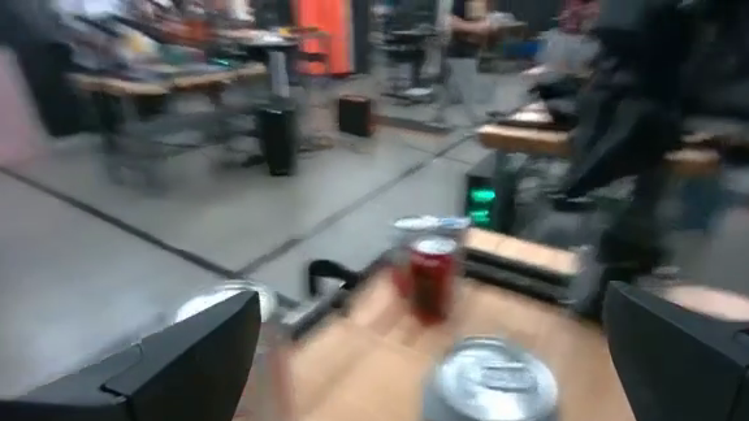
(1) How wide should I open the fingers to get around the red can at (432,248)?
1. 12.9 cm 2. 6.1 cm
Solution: 2. 6.1 cm
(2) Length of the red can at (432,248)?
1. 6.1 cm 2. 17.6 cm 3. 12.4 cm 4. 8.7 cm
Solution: 3. 12.4 cm
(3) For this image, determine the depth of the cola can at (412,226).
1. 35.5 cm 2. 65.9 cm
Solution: 2. 65.9 cm
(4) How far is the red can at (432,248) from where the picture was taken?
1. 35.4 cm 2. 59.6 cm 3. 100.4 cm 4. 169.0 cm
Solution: 2. 59.6 cm
